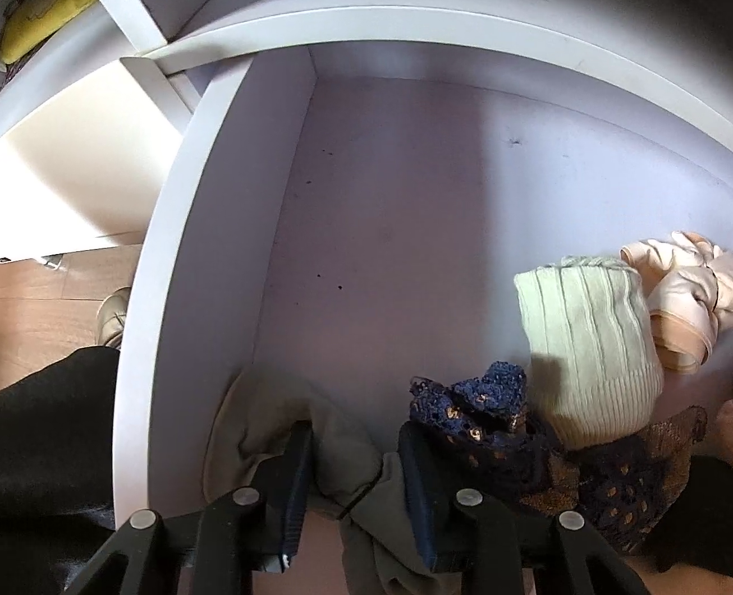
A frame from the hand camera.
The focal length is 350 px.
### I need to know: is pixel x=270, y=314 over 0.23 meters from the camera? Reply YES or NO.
NO

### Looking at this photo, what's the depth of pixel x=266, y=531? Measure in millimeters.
59 millimeters

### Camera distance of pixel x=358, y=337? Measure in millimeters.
143 millimeters

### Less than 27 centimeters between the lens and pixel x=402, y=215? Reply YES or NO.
YES

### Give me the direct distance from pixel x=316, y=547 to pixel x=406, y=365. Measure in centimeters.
8 centimeters

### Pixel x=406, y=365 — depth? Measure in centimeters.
14 centimeters

